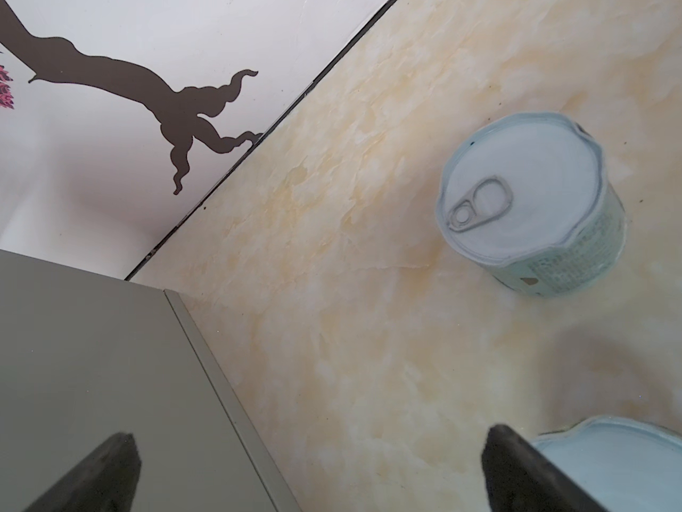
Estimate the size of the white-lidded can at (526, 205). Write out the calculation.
Real span ~ 9.1 cm
Edge pixels: (496, 121), (558, 295)
Span in pixels = sqrt((558 - 496)**2 + (295 - 121)**2) = 185 px
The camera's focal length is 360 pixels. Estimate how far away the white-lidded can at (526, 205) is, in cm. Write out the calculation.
Distance = focal length * real span / span in pixels = 360 * 9.1 / 185 = 17.7 cm
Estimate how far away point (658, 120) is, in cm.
18.7
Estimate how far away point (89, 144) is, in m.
0.53
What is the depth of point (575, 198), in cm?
15.2
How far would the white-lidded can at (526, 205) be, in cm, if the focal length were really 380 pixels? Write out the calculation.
Distance = focal length * real span / span in pixels = 380 * 9.1 / 185 = 18.7 cm
